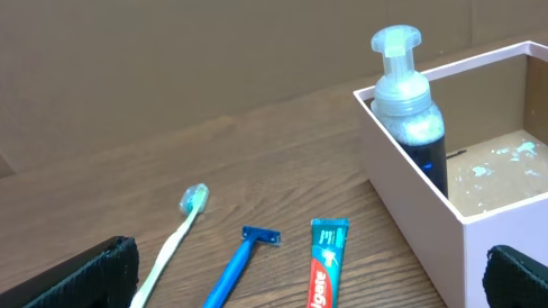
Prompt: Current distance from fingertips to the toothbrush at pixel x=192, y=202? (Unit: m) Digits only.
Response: 0.345

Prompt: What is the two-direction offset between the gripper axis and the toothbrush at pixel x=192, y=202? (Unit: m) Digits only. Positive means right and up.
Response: -0.133, -0.182

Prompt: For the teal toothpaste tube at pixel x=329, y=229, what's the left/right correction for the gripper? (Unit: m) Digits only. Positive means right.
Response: 0.018

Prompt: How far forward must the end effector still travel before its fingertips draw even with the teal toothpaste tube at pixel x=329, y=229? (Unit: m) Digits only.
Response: 0.187

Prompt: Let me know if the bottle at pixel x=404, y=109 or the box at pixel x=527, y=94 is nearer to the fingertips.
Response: bottle

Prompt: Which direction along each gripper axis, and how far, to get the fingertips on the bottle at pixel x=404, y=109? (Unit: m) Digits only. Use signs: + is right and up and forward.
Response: 0.070, -0.034, 0.179

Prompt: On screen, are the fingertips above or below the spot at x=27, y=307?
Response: above

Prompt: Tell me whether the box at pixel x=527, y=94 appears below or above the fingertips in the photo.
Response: above

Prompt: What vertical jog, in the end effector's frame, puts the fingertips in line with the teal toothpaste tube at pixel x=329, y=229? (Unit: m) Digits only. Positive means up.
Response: -0.156

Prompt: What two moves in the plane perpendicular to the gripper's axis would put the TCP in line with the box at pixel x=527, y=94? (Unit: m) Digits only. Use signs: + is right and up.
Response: 0.229, -0.063

